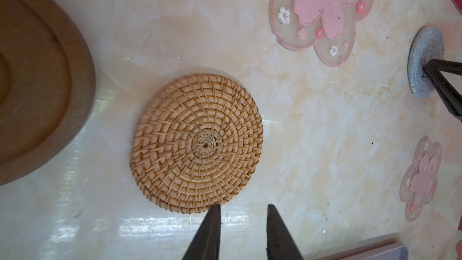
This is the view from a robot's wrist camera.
Query: For the fingers to point straight at the brown coaster seen at (34, 67), how much horizontal and vertical travel is needed? Answer in cm. Use a full sentence.
Result: The planar move that aligns the end effector with the brown coaster seen at (34, 67) is 11.0 centimetres left and 5.9 centimetres up.
Query: Distance from the jaw tips to the pink flower coaster seen at (418, 185) along the approach axis? Answer in cm. Use a full sentence.
Result: The axial distance from the jaws to the pink flower coaster seen at (418, 185) is 19.3 centimetres.
Query: Side offset from my fingertips to the rattan coaster seen at (198, 134)? Answer in cm. Use a full sentence.
Result: Measured sideways from the fingers, the position of the rattan coaster seen at (198, 134) is 3.3 centimetres left.
Query: Should you shift left or right to be lined up with the pink flower coaster seen at (418, 185)? Use a full sentence.
Result: The pink flower coaster seen at (418, 185) is positioned to the gripper's right.
